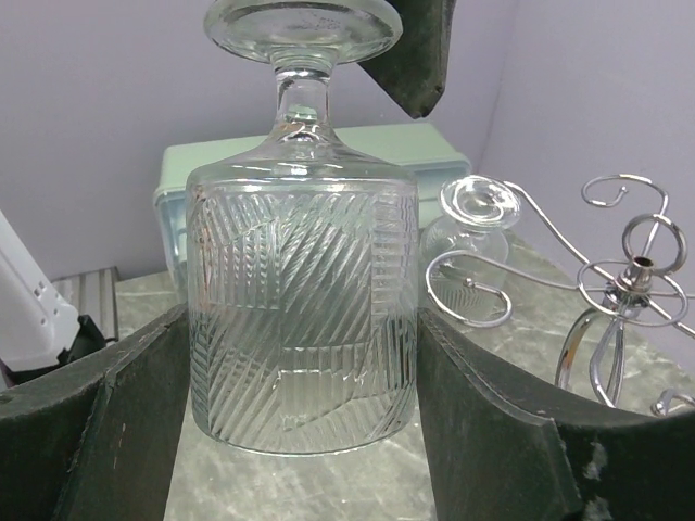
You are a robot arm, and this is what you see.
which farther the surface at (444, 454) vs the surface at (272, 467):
surface at (272, 467)
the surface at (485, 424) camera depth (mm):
84
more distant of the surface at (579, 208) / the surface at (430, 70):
surface at (579, 208)
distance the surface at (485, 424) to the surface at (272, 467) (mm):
487
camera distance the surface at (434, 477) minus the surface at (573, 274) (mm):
-679
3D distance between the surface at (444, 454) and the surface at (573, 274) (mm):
774
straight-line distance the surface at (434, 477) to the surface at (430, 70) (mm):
132
